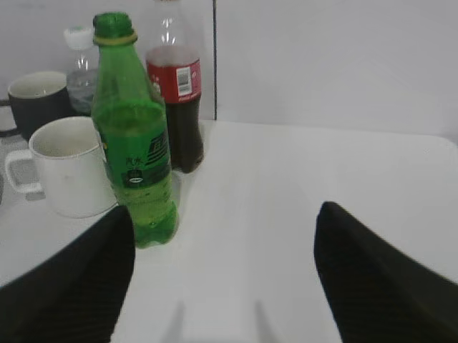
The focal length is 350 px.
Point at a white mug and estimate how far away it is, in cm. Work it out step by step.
Pixel: (64, 150)
Edges: (43, 126), (69, 216)
Size in pixels = sqrt((69 - 43)^2 + (216 - 126)^2) = 94 px
Physical size: about 9.6 cm
Depth = focal length * physical size / size in pixels = 350 * 9.6 / 94 = 35.7 cm
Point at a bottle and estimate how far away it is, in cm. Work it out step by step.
Pixel: (127, 108)
Edges: (99, 137), (165, 120)
Size in pixels = sqrt((165 - 99)^2 + (137 - 120)^2) = 68 px
Physical size: about 4.8 cm
Depth = focal length * physical size / size in pixels = 350 * 4.8 / 68 = 24.7 cm
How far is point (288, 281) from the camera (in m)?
0.306
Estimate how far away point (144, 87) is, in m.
0.252
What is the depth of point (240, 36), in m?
0.442
